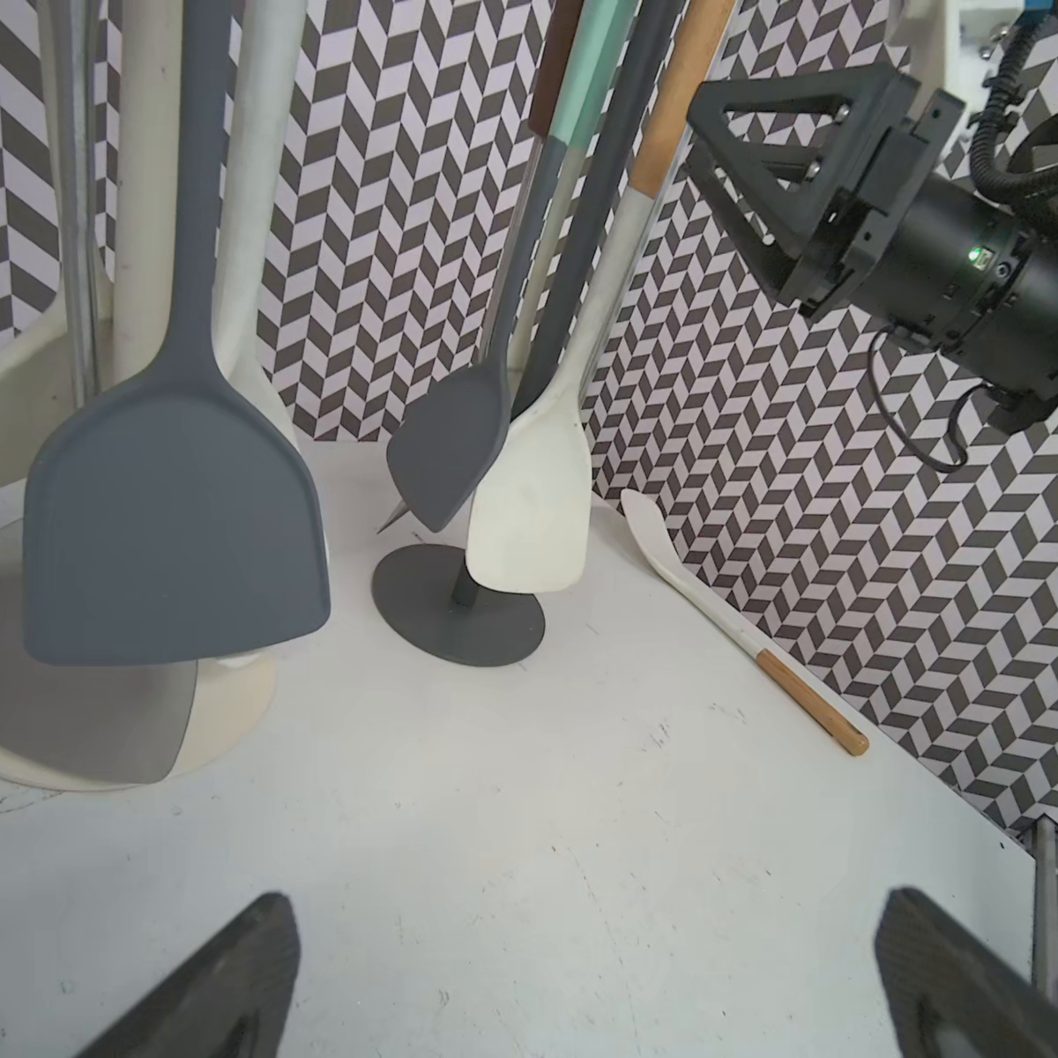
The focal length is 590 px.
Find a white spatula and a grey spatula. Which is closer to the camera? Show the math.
White spatula: pixel (793, 677), depth ≈ 55.0 cm
Grey spatula: pixel (175, 545), depth ≈ 21.0 cm
Compare the depths: 21.0 < 55.0
Answer: grey spatula
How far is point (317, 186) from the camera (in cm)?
47.8
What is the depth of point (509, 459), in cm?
38.5
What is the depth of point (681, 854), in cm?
36.9
